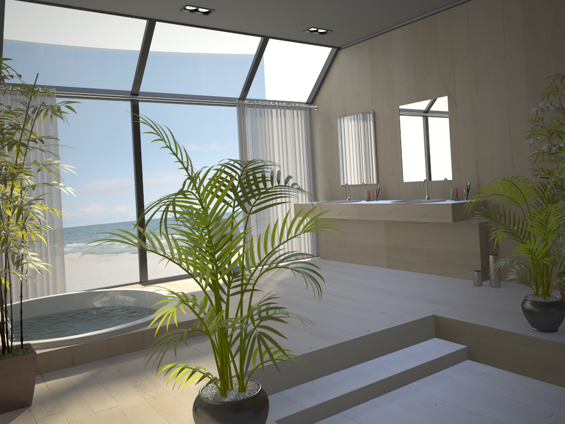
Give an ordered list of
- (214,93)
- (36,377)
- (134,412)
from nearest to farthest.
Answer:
(134,412)
(36,377)
(214,93)

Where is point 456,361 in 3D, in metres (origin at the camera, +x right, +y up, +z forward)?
(1.19, -1.01, 3.45)

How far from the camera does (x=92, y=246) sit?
1503 centimetres

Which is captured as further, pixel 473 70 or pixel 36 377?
pixel 473 70

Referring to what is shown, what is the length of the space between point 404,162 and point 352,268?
137 centimetres

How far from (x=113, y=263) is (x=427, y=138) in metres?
12.3

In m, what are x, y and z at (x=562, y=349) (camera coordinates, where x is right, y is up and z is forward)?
(1.66, -0.81, 2.98)

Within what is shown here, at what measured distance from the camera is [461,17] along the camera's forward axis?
4.81 metres

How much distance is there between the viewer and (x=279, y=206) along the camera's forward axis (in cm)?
644

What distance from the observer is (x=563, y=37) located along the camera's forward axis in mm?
4056

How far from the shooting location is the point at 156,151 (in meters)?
15.7

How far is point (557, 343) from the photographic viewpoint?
9.86ft

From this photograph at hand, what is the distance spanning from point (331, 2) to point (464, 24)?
1.34 metres

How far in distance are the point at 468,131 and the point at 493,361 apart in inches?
93.6

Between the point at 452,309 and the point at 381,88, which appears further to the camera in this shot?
the point at 381,88

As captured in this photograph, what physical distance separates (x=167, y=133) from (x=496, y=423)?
1452 centimetres

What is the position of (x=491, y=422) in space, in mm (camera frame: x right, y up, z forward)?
(1084, -1088, 2641)

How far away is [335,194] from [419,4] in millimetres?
2631

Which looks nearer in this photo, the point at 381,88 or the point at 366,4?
the point at 366,4

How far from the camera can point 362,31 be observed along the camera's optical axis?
564 cm

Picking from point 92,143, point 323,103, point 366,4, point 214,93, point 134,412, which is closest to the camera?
point 134,412

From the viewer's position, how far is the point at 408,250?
5.46 meters

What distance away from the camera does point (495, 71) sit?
4.58 m
